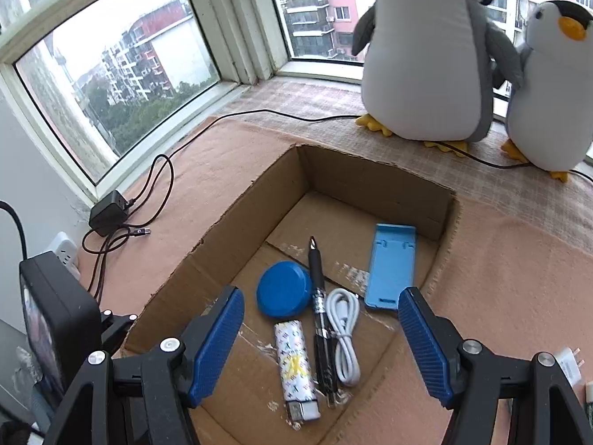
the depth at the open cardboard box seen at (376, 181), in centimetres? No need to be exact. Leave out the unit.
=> 24
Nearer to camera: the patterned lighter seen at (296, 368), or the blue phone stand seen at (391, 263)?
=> patterned lighter
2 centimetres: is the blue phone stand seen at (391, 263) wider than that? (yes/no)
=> yes
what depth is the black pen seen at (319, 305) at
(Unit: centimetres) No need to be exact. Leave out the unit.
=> 21
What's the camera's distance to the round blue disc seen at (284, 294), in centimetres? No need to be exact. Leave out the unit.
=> 22
